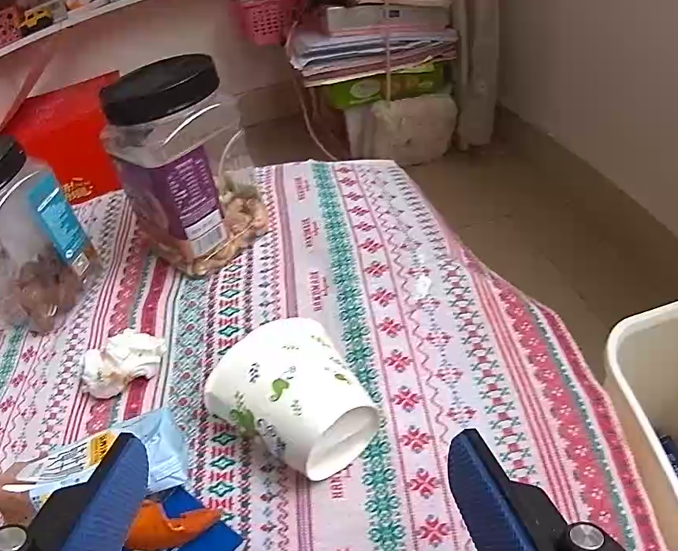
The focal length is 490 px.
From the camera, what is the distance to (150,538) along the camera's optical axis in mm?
208

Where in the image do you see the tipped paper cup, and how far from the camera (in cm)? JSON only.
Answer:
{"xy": [287, 393], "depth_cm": 24.9}

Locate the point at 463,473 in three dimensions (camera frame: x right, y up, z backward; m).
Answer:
(0.029, -0.045, -0.102)

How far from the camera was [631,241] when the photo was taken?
747 mm

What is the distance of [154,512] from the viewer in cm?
21.1

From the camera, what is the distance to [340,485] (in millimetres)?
256

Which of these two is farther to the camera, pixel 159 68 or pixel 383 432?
pixel 159 68

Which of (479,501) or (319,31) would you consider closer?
(479,501)

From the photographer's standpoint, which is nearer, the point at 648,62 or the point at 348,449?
the point at 348,449

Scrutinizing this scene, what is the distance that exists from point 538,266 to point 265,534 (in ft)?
2.145

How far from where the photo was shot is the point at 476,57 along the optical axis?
87.1 cm

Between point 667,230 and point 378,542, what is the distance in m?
0.704

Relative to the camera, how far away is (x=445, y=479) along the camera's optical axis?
0.825 feet

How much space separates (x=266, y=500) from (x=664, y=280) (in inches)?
29.06

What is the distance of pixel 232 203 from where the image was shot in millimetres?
395

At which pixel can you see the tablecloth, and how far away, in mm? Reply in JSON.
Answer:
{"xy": [388, 284], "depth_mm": 363}

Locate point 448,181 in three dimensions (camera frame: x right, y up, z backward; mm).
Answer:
(222, 190, -951)

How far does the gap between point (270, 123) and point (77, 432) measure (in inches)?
42.25

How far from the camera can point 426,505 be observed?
0.786 feet
